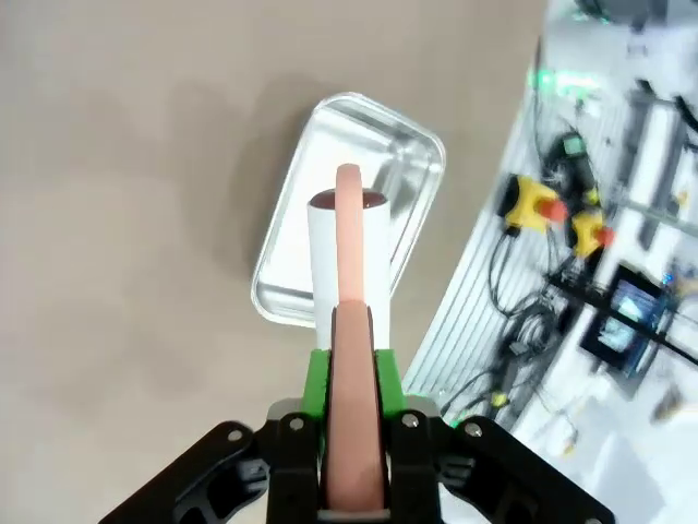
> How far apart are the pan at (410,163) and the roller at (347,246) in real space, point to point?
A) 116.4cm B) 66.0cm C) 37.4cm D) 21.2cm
D
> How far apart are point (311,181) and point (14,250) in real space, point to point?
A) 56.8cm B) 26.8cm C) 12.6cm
B
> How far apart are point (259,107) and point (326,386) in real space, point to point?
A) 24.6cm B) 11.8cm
A
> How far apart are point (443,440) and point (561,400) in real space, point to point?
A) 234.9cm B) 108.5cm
B
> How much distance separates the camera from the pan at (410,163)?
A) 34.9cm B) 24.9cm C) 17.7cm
A
